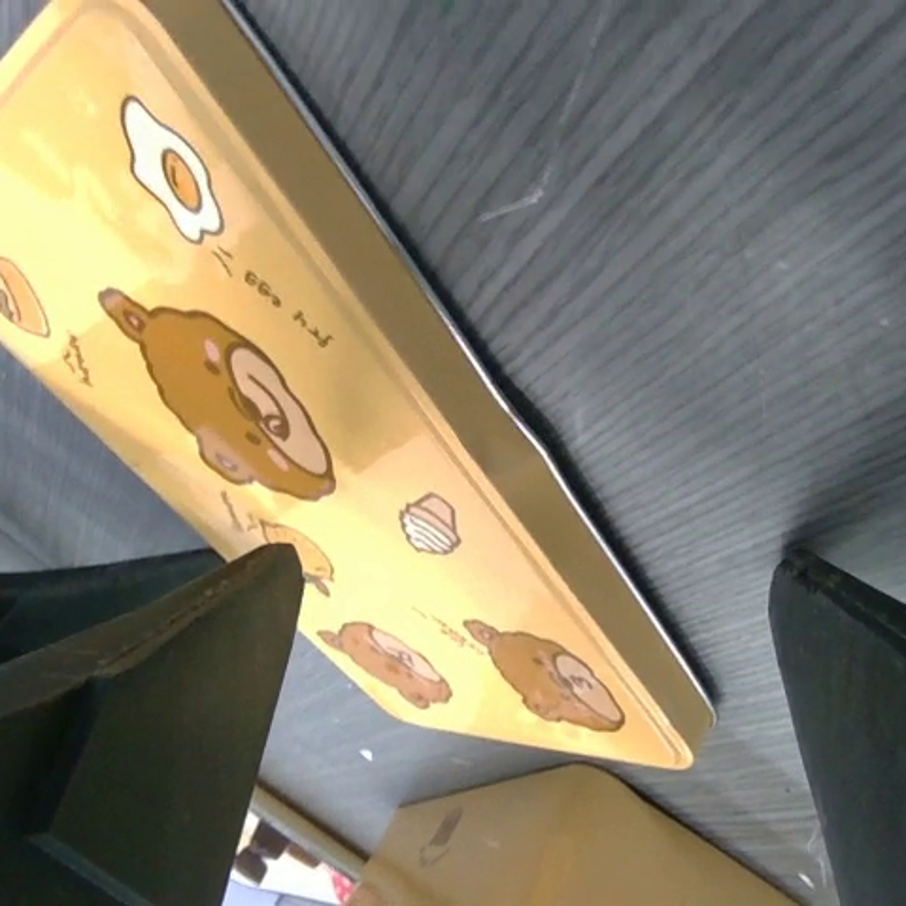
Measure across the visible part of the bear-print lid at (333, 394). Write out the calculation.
True size ≈ 18.4 cm
Opposite edges: (0, 62), (692, 753)
Apparent size = √((692 - 0)² + (753 - 62)²) = 978 px
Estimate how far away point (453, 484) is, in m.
0.15
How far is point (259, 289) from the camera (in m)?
0.14
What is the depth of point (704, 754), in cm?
21.6
